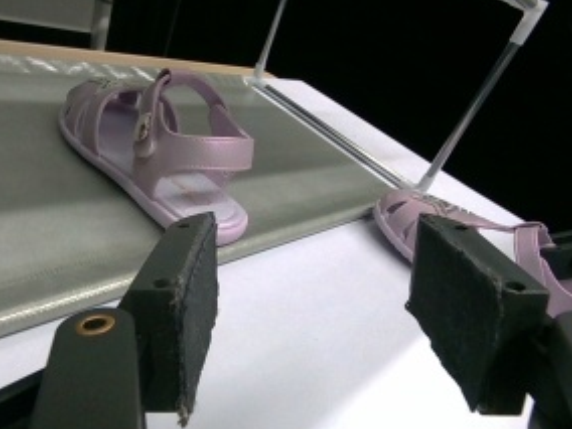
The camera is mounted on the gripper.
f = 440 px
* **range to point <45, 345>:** 17.3 centimeters
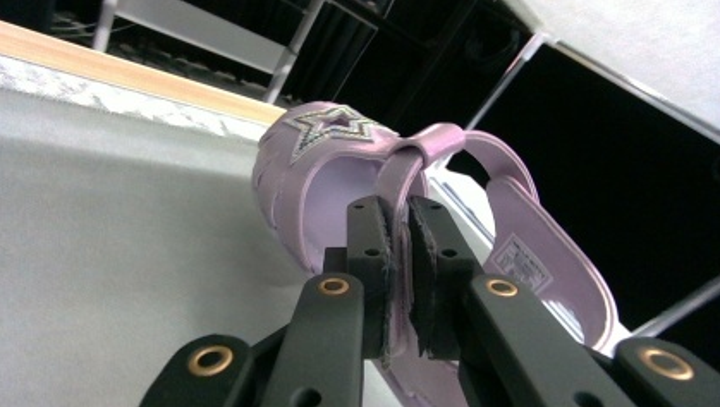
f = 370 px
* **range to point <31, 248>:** 13.6 centimeters
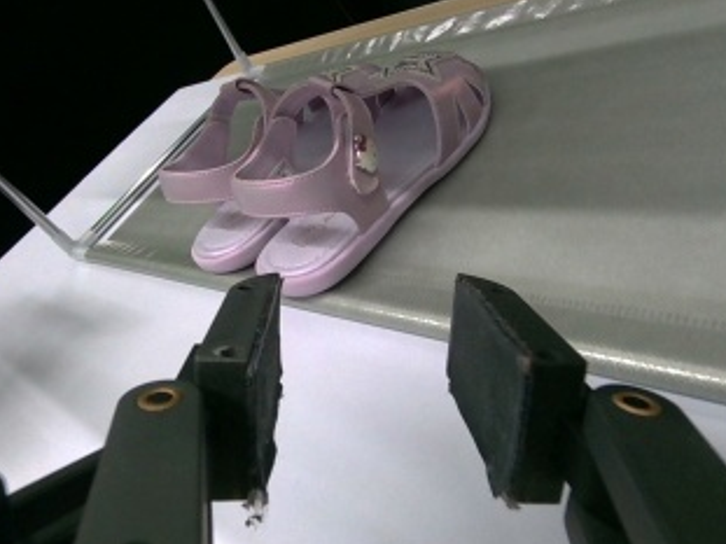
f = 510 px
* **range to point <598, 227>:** 20.2 centimeters
